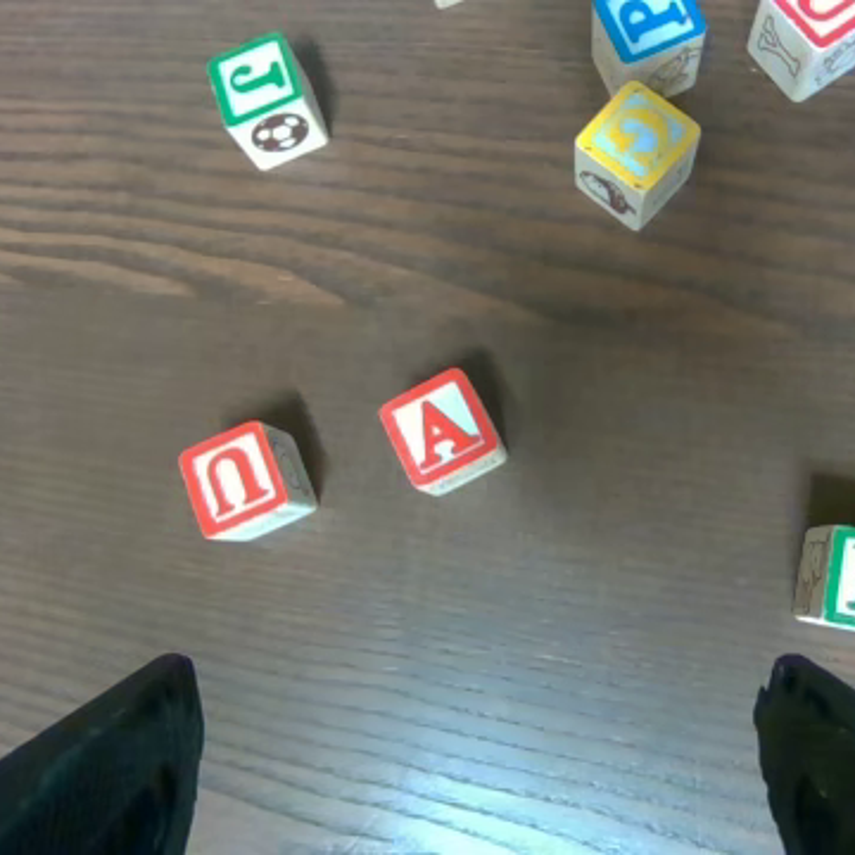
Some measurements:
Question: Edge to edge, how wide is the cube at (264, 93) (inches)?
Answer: 1.3 in

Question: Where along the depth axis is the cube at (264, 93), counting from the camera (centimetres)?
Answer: 27.2 cm

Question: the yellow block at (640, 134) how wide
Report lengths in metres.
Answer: 0.028 m

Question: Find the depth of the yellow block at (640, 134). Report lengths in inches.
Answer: 9.8 in

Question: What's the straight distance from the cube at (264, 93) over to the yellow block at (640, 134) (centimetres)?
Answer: 13.2 cm

